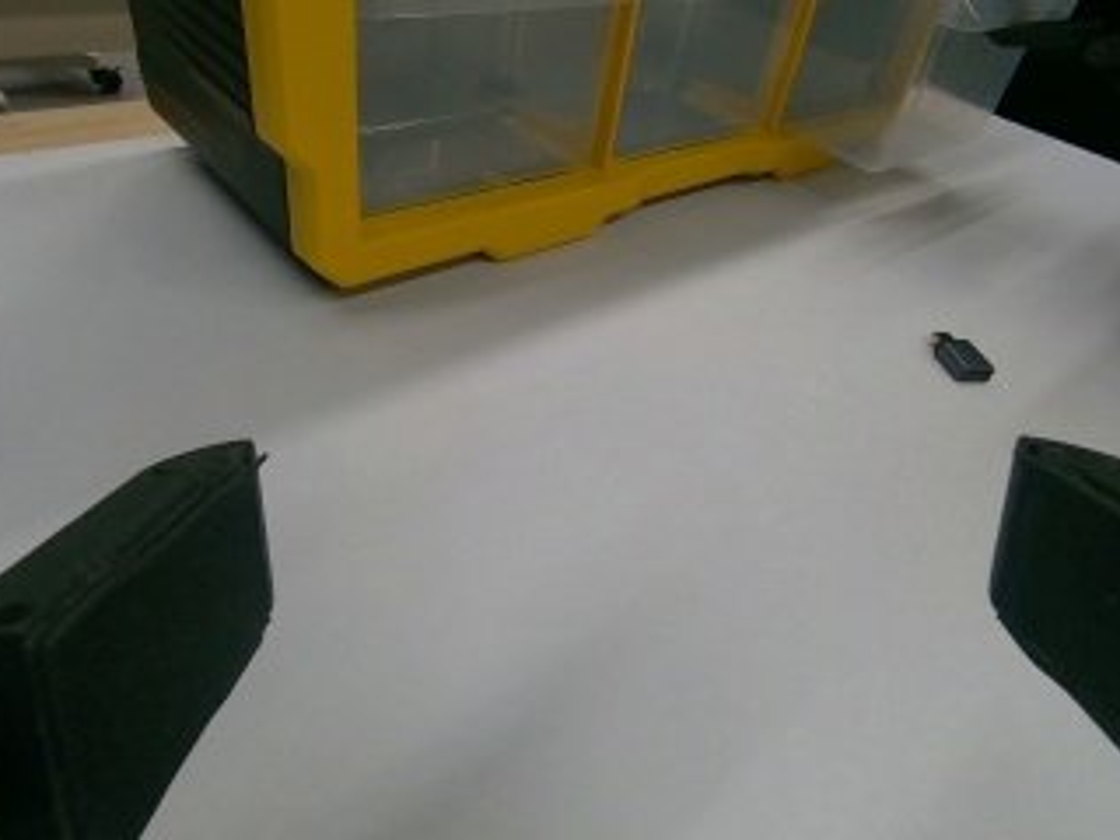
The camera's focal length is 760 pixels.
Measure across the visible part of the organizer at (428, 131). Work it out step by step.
Physical span ≈ 34.2 cm
Opposite edges: (190, 143), (950, 143)
Span in the image = 950 − 190 = 760 px
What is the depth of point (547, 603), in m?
0.18
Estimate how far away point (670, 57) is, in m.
0.32
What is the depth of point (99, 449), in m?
0.20
